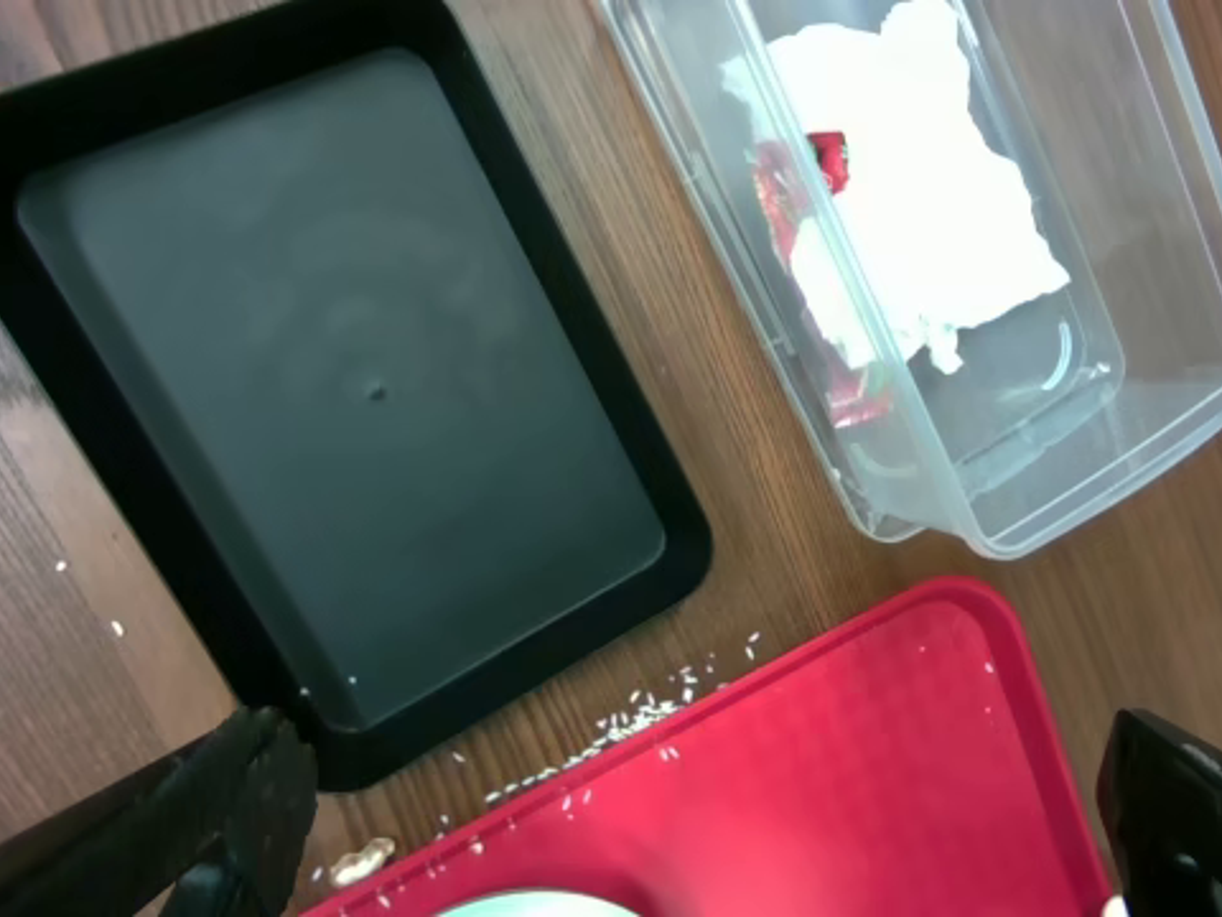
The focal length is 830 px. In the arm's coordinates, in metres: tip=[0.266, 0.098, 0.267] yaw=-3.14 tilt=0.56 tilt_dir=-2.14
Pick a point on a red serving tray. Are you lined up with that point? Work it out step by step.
Red serving tray: pixel (861, 793)
Going straight down, the gripper lands at: (496, 539)
Error right in the picture ≈ 0.182 m
Error up in the picture ≈ -0.131 m
Picture right, in the arm's axes = (cos(yaw), sin(yaw)) = (cos(-3.14), sin(-3.14)) = (-1.000, -0.002)
Picture up, in the arm's axes = (-sin(yaw), cos(yaw)) = (0.002, -1.000)
Move = error right · picture right + error up · picture up = 0.182 · (-1.000, -0.002) + (-0.131) · (0.002, -1.000) = (-0.182, 0.131) m
New position = tip + move = (0.266, 0.098) + (-0.182, 0.131) = (0.084, 0.229) m
Distance to move = √((-0.182)² + 0.131²) = 0.224 m
Lined up (within 0.02 m)? 0.224 ≥ 0.02, so no
